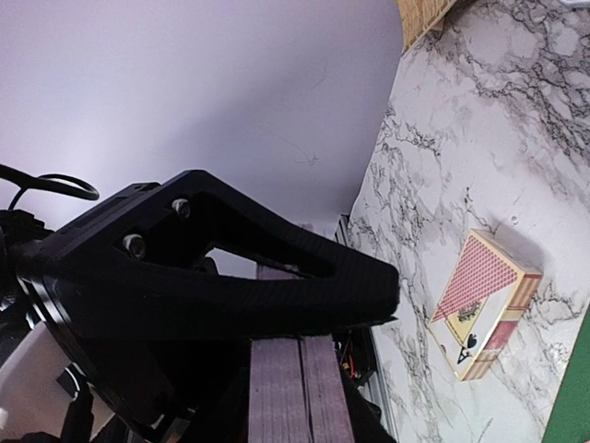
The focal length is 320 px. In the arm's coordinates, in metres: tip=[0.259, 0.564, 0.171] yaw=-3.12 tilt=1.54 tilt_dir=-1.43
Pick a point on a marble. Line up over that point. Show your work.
Marble: at (482, 148)
Where the gripper would land: (291, 380)
Offset right in the picture ≈ 0.056 m
Offset up in the picture ≈ 0.167 m
Picture right, in the arm's axes = (cos(yaw), sin(yaw)) = (cos(-3.12), sin(-3.12)) = (-1.000, -0.022)
Picture up, in the arm's axes = (-sin(yaw), cos(yaw)) = (0.022, -1.000)
Move = offset right * picture right + offset up * picture up = 0.056 * (-1.000, -0.022) + 0.167 * (0.022, -1.000) = (-0.052, -0.168) m
Goal = tip + move = (0.259, 0.564) + (-0.052, -0.168) = (0.207, 0.396) m
Distance to move = sqrt((-0.052)^2 + (-0.168)^2) = 0.176 m
Lined up to begin with (within 0.02 m)? 0.176 >= 0.02, so no
